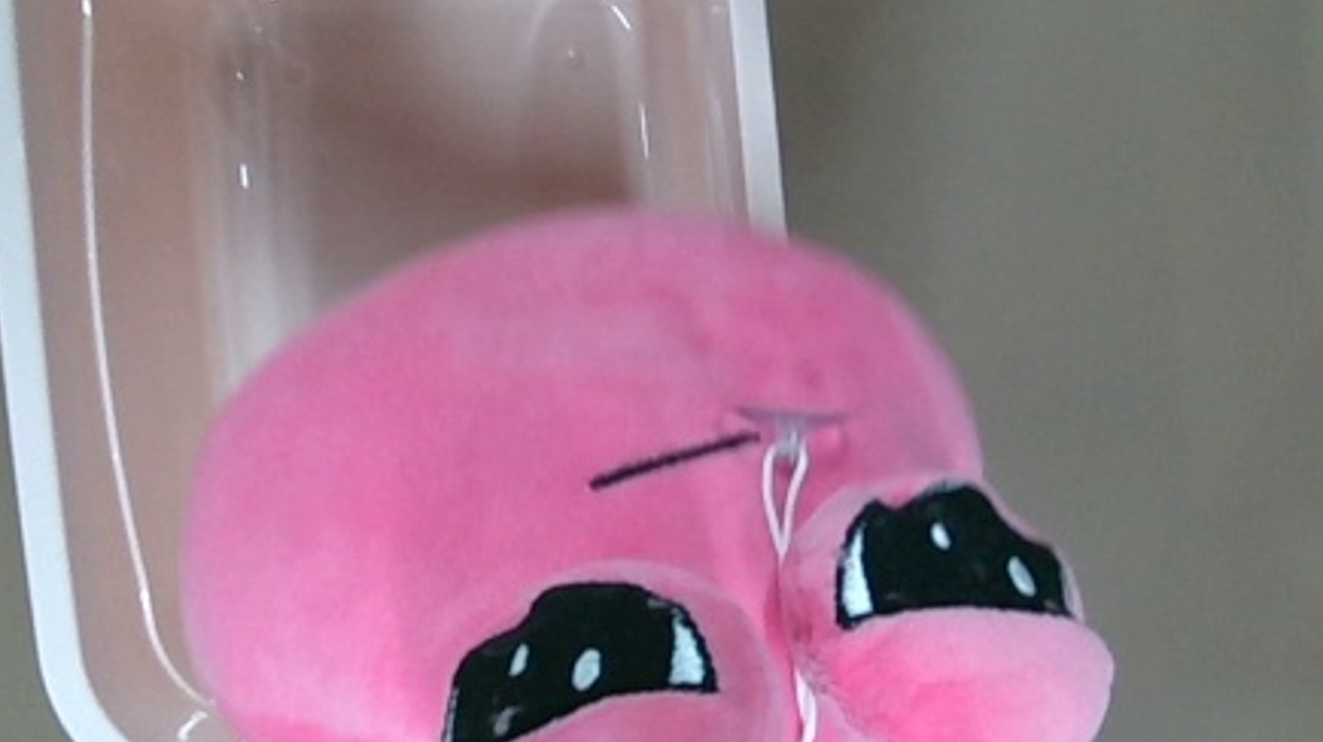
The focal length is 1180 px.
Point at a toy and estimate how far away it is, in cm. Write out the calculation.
Position in the image: (606, 509)
Edges: (203, 674), (977, 450)
Size in pixels = sqrt((977 - 203)**2 + (674 - 450)**2) = 806 px
Actual size ~ 16.3 cm
Distance from the camera = focal length * actual size / size in pixels = 1180 * 16.3 / 806 = 23.9 cm
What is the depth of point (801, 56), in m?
0.519
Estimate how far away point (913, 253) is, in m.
0.527
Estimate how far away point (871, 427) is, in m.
0.222
